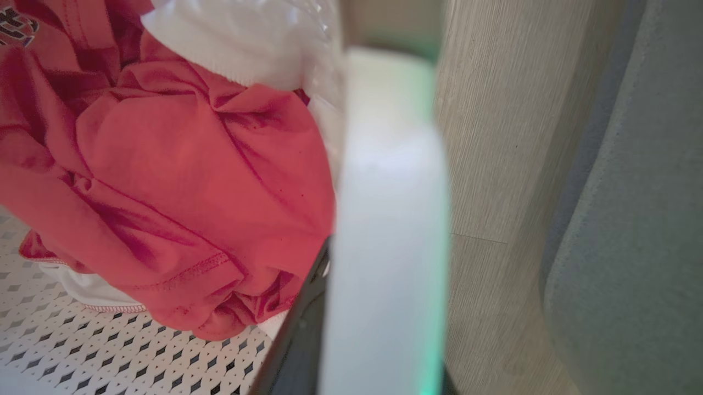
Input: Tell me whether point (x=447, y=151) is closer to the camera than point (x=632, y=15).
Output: no
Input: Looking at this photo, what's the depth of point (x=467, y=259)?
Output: Roughly 36.2 centimeters from the viewpoint.
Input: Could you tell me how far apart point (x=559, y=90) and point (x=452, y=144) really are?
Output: Around 13.3 centimeters.
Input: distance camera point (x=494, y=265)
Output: Depth: 35.8 centimeters.
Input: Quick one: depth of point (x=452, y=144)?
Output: Depth: 34.0 centimeters.
